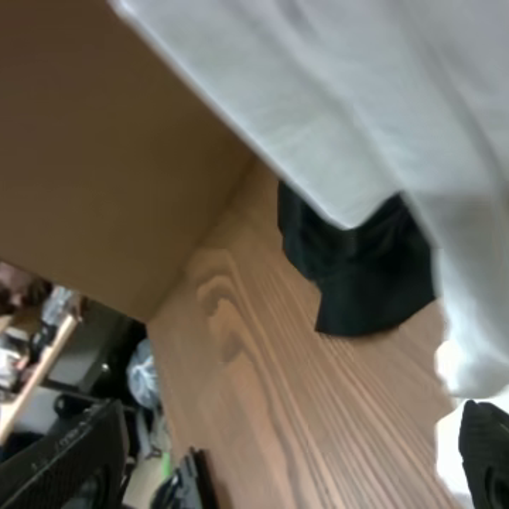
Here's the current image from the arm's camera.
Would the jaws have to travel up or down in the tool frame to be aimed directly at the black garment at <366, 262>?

down

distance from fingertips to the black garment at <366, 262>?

~34.8 cm

